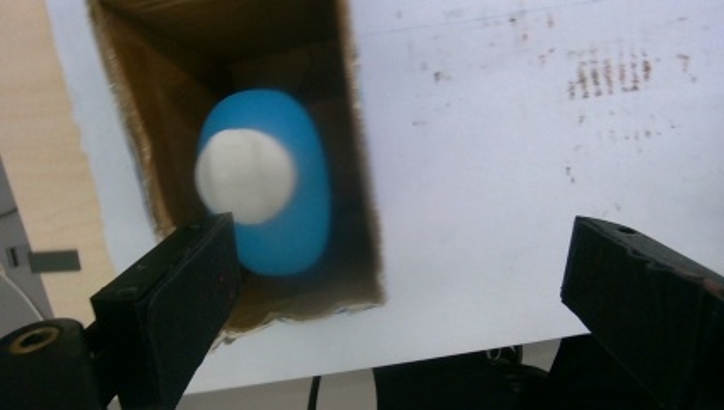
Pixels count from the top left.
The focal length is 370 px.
Range to the bottle near (294, 212)? Measure in centimetres.
14.6 cm
Compare point (637, 366) with point (622, 24): which one is closer to the camera?
Point (637, 366)
Looking at this photo, is point (335, 304) or point (53, 118) farther from where the picture was taken?
Point (53, 118)
